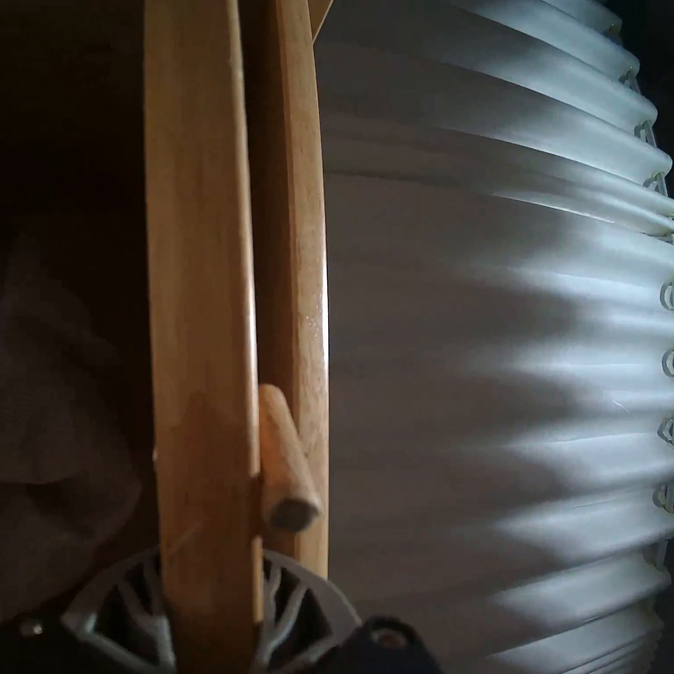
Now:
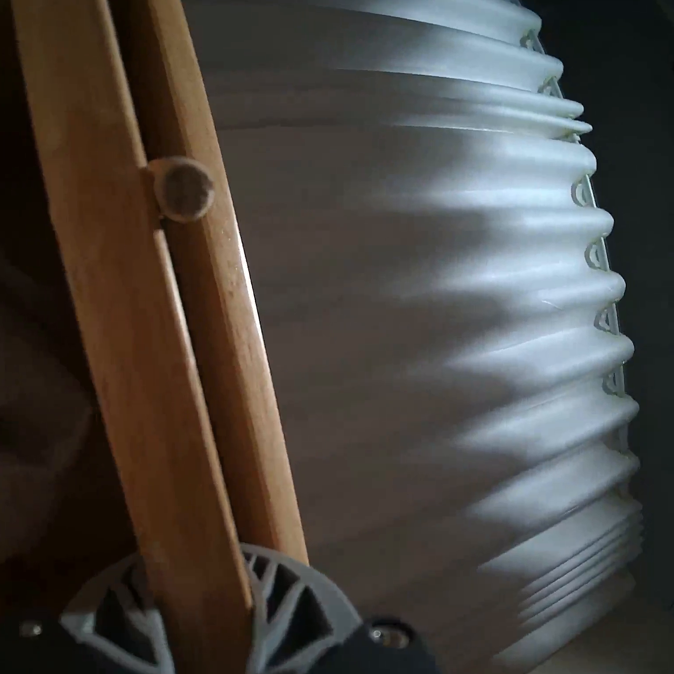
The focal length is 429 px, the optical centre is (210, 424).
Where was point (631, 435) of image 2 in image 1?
[669, 552]
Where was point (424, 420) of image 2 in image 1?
[469, 500]
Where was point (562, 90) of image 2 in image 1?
[667, 187]
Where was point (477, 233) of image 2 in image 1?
[561, 320]
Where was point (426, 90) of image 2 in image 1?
[535, 165]
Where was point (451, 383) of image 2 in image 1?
[504, 467]
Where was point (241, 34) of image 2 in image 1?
[360, 78]
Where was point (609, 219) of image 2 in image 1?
out of view
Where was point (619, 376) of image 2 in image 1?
[670, 490]
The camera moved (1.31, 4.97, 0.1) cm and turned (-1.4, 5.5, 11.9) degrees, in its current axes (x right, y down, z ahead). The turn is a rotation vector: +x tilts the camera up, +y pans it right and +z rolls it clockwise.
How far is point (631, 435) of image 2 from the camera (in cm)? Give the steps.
Match in image 1: (669, 552)
Lens distortion: too large to triangulate
Depth by eye ≈ 143.2 cm
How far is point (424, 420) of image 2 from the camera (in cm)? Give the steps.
Match in image 1: (469, 500)
Lens distortion: too large to triangulate
Depth by eye ≈ 114.4 cm
